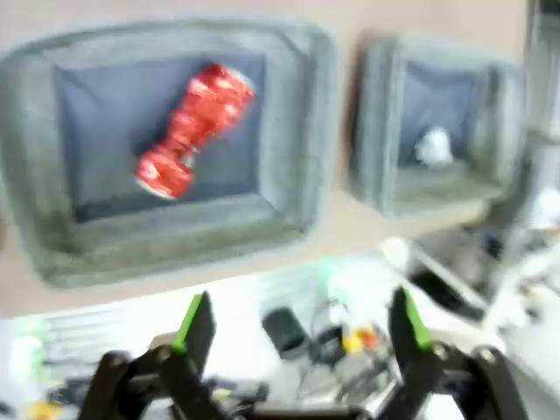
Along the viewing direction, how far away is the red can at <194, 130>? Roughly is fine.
approximately 0.26 metres
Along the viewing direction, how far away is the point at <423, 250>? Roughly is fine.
approximately 2.15 metres
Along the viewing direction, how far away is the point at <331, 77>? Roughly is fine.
approximately 0.26 metres
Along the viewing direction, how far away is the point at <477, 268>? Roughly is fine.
approximately 2.78 metres
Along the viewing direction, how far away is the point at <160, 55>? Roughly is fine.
approximately 0.25 metres
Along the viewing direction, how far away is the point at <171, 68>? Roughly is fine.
approximately 0.26 metres
